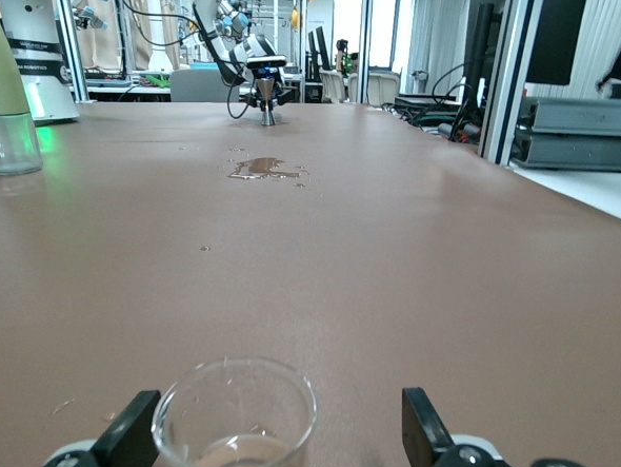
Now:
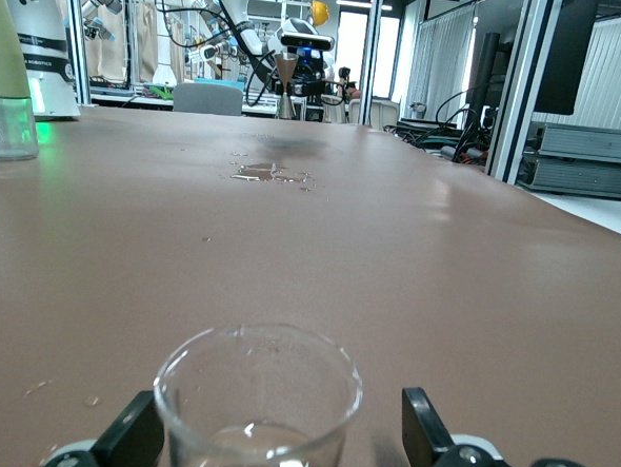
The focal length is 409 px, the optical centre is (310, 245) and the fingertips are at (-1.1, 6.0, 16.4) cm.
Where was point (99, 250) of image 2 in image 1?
[106, 267]
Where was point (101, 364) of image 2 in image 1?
[115, 381]
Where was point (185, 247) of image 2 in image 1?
[185, 258]
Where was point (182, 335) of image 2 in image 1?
[184, 350]
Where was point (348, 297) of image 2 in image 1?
[339, 301]
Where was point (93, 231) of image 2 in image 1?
[100, 247]
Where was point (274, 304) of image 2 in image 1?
[267, 312]
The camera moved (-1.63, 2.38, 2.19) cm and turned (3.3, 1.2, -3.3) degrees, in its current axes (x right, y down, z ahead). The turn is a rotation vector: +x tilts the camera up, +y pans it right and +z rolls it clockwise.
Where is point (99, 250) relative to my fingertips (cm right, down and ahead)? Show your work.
Match in image 1: (106, 267)
Lens distortion: small
Without the rotation = (106, 267) rotated by (-3.3, -1.2, 3.3) degrees = (93, 279)
Parallax in y = 279 - 250 = 29 px
Pixels from centre = 279 - 245 = 34 px
Depth = (focal length · move down - pixels from centre · move ahead) / parallax = (409 · 2.38 - 34 · 2.19) / 29 = (973.42 - 74.46) / 29 = 898.96 / 29 = 31.0 cm
Right of the camera ≈ -16.2 cm
Down from the camera ≈ 0.4 cm
Offset = (right, down, depth) - fingertips = (-16.2, 0.4, 31.0) - (-1.1, 6.0, 16.4) = (-15.1, -5.6, 14.6) cm
Would closing now pinch that exact spot? no
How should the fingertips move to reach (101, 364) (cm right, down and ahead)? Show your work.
Match in image 1: (115, 381)
Lens distortion: small
Without the rotation = (115, 381) rotated by (-3.3, -1.2, 3.3) degrees = (92, 397)
Parallax in y = 397 - 364 = 33 px
Pixels from centre = 397 - 245 = 152 px
Depth = (focal length · move down - pixels from centre · move ahead) / parallax = (409 · 2.38 - 152 · 2.19) / 33 = (973.42 - 332.88) / 33 = 640.54 / 33 = 19.4 cm
Right of the camera = (x - centre x) · depth / focal length = (101 - 310) · 19.4 / 409 = -9.9 cm
Down from the camera = (y - centre y) · depth / focal length = (364 - 245) · 19.4 / 409 = 5.6 cm
Offset = (right, down, depth) - fingertips = (-9.9, 5.6, 19.4) - (-1.1, 6.0, 16.4) = (-8.8, -0.4, 3.0) cm
Would closing now pinch that exact spot? no
